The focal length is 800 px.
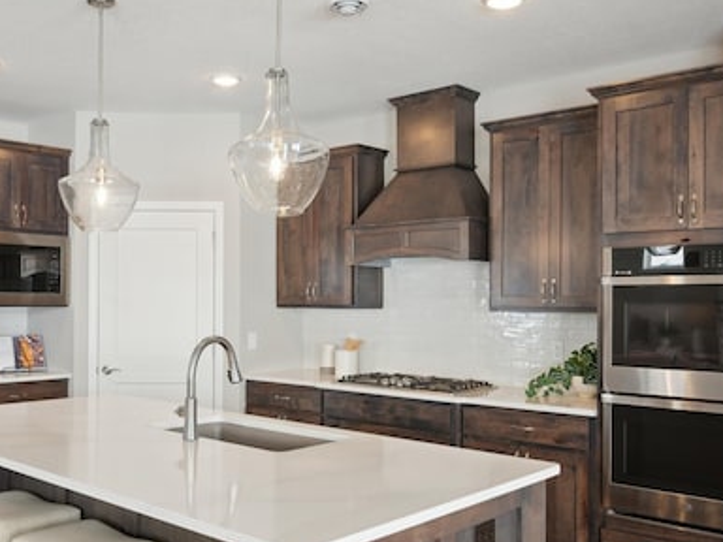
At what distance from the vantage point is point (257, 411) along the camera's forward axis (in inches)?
211

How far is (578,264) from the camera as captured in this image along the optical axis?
4.35 meters

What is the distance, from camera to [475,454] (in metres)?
2.73

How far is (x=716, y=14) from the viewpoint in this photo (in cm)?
376

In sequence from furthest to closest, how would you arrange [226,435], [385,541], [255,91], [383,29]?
[255,91]
[383,29]
[226,435]
[385,541]

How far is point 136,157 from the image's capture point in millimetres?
5476

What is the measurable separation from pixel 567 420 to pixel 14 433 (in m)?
2.57

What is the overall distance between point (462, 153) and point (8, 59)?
8.63ft

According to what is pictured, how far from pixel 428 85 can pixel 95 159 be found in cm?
222

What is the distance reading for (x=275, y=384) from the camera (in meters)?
5.24

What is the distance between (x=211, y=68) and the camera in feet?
14.6

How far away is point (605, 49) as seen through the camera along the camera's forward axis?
4.26 meters

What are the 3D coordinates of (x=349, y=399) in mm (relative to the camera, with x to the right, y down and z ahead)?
(-77, 784, 4858)

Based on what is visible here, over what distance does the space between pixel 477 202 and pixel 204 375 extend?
2154mm

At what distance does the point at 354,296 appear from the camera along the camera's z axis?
5.34m

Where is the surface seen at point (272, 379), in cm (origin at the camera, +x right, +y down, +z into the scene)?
(-59, 72, 526)

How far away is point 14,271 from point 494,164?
125 inches

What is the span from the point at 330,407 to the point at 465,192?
153 cm

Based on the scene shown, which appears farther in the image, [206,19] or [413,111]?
[413,111]

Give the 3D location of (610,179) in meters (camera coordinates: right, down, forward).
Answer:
(1.18, -0.43, 3.95)

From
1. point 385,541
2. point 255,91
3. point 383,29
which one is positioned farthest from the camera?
point 255,91

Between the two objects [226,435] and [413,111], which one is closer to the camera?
[226,435]
